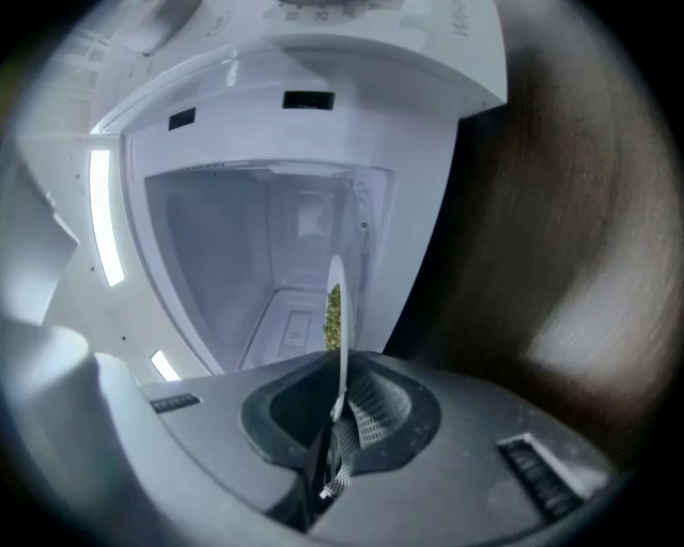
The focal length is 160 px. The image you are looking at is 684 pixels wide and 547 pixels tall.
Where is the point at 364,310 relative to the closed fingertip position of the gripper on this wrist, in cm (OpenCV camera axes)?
(2.3, -2.3, 1.5)

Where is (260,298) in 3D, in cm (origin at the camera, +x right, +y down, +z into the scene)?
(-18.4, 6.0, 32.9)

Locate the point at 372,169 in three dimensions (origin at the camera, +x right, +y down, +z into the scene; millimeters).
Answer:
(15, -54, 77)

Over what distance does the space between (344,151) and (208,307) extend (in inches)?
8.35

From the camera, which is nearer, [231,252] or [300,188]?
[231,252]

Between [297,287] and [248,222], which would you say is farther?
[297,287]

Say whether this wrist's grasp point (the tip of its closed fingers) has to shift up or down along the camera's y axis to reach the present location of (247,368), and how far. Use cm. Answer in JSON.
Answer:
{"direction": "down", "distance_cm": 10.6}

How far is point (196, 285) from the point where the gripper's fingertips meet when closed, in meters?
0.156

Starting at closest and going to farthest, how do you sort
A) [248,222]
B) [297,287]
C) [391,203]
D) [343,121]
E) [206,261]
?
[343,121] < [391,203] < [206,261] < [248,222] < [297,287]

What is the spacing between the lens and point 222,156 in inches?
2.53

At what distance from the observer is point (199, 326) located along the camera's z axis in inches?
5.50

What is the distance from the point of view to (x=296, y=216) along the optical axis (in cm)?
33.7

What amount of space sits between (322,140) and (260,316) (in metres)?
0.342

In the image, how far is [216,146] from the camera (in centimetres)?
6.1

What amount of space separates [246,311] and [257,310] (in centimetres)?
4.8

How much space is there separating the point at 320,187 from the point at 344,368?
1.056 ft

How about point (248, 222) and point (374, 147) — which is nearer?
point (374, 147)

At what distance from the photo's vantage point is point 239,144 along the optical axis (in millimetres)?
62

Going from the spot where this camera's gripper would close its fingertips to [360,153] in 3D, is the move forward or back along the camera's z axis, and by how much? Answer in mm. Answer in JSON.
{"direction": "back", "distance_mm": 38}

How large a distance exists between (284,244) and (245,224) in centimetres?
13.0

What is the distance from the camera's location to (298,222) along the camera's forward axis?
1.132 feet

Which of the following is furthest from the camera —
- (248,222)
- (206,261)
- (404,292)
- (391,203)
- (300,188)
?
(300,188)

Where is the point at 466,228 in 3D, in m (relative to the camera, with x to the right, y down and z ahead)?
(0.080, -0.028, 0.088)

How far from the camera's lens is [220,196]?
155 mm

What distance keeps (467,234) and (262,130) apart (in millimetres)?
132

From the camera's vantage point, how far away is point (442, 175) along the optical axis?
7.3cm

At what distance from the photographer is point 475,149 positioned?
0.239ft
